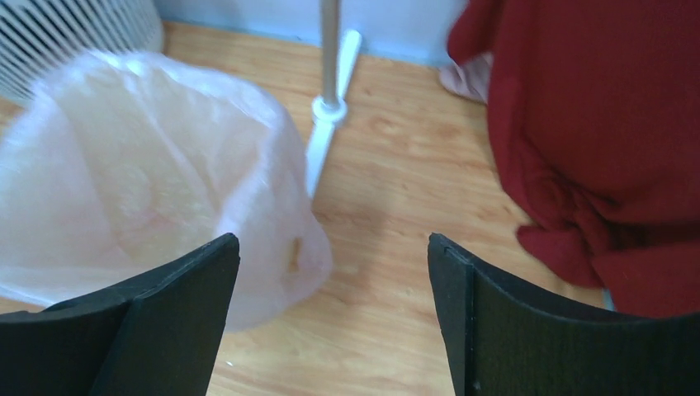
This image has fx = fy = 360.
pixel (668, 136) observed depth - 31 centimetres.
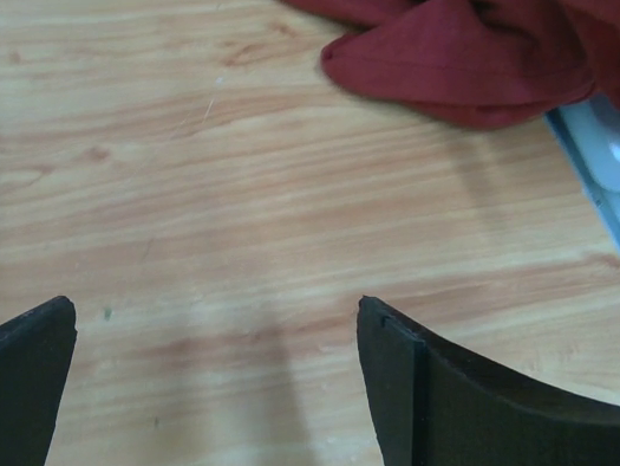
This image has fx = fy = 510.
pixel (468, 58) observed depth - 28 centimetres.
